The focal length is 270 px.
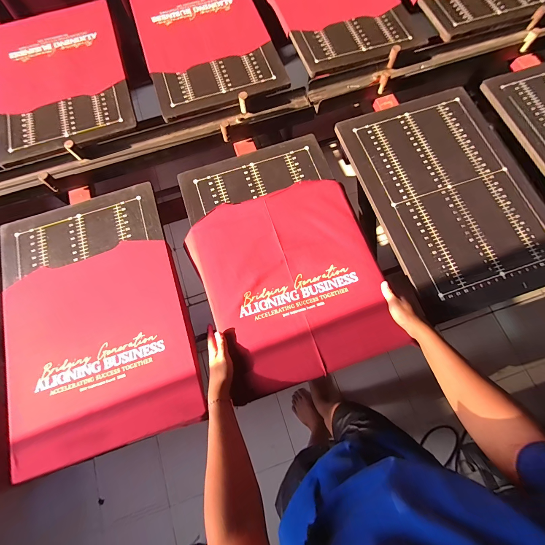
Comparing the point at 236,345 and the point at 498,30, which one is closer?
the point at 236,345

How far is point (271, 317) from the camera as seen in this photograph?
622 millimetres

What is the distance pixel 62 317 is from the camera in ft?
2.145

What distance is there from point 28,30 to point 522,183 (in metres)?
1.692

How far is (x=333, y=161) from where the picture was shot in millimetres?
1055

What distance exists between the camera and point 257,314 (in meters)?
0.625

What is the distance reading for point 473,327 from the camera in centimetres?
157.8

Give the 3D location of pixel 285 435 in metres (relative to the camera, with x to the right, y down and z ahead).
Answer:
(0.063, 0.801, 1.335)

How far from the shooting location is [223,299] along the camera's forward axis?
0.637m

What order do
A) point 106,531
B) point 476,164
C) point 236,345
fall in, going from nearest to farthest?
point 236,345 → point 476,164 → point 106,531

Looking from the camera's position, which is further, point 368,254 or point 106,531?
point 106,531

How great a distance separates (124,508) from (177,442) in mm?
392

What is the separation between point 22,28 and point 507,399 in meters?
1.754

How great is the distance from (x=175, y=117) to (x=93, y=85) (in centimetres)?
34.5

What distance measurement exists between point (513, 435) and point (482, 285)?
0.359 meters

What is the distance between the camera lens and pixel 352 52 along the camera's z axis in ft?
2.924

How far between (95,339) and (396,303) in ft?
2.269

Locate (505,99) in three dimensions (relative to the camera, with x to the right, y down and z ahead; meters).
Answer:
(0.698, -0.517, 0.815)

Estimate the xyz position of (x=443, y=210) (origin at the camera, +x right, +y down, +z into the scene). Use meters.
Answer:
(0.441, -0.159, 0.702)

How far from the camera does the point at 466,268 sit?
2.179ft

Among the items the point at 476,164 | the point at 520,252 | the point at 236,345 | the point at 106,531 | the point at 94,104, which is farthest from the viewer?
the point at 106,531

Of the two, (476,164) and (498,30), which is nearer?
(476,164)

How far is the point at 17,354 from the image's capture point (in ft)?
2.054
